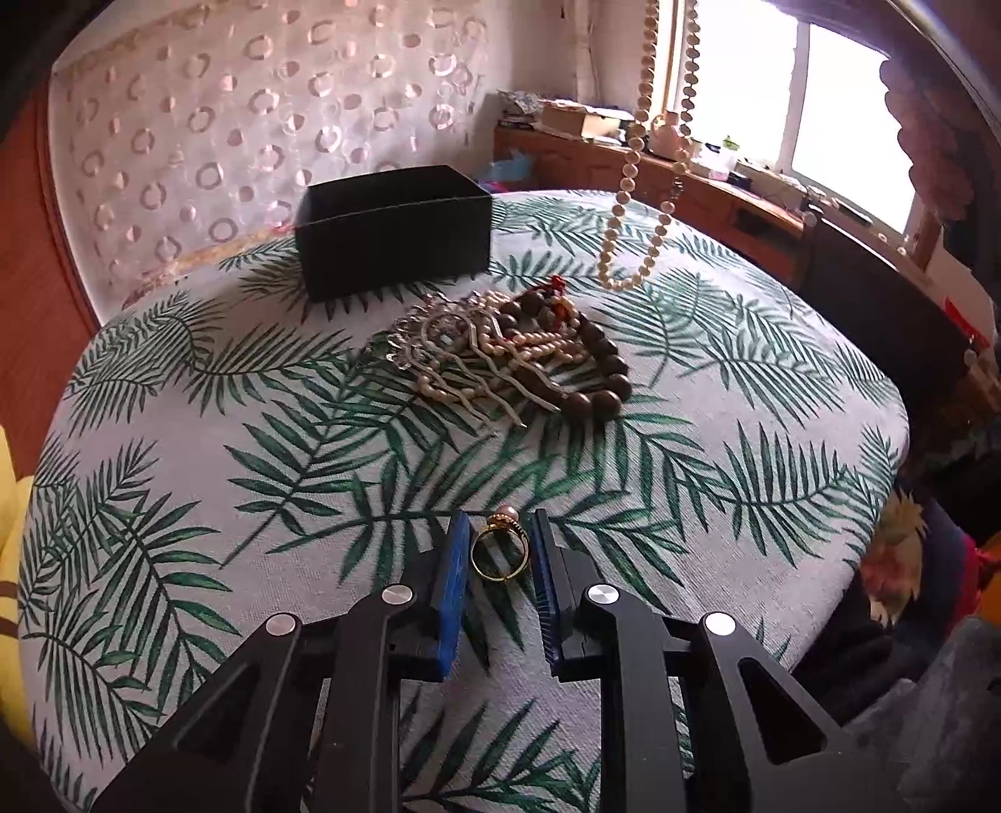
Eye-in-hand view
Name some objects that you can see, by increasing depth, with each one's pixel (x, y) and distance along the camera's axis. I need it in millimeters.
- black box: [366, 232], 205 mm
- brown wooden bead bracelet: [547, 304], 208 mm
- wooden cabinet: [754, 227], 950 mm
- cardboard box: [575, 119], 1345 mm

